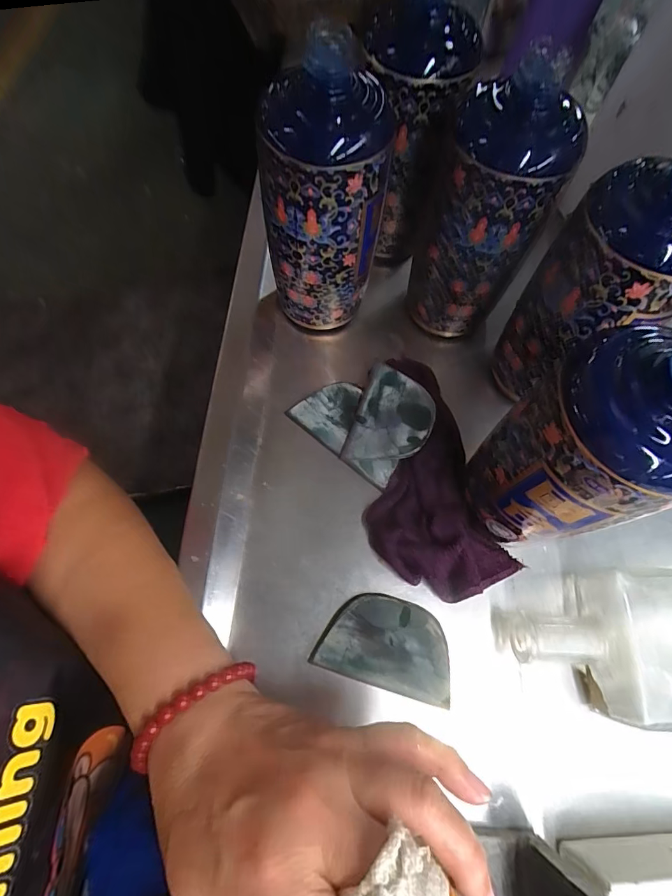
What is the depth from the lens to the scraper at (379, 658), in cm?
28.3
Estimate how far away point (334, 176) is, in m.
0.280
